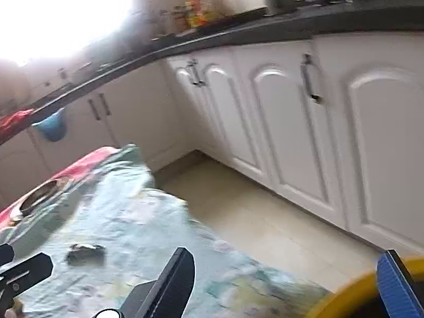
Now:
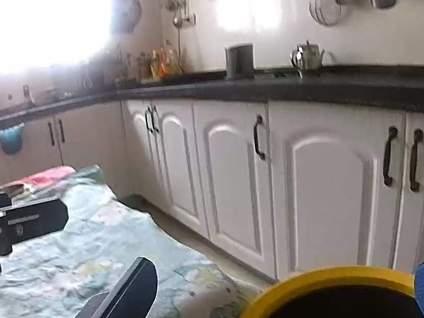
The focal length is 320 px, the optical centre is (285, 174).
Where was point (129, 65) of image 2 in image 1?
[164, 21]
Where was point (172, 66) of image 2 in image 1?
[211, 12]
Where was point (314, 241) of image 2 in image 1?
[386, 191]
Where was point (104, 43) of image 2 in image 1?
[132, 6]
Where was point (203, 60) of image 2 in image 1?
[242, 0]
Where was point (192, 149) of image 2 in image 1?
[241, 98]
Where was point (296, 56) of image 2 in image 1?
out of view
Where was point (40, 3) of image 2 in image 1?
out of view
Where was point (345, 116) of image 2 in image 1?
[407, 45]
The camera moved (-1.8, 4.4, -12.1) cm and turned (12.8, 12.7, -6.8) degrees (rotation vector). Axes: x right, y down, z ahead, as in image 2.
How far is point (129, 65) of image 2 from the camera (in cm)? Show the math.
In image 1: (164, 21)
Lens distortion: too large to triangulate
Depth by eye ≈ 204.1 cm
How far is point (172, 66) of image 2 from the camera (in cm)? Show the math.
In image 1: (211, 12)
Lens distortion: too large to triangulate
Depth by eye ≈ 194.2 cm
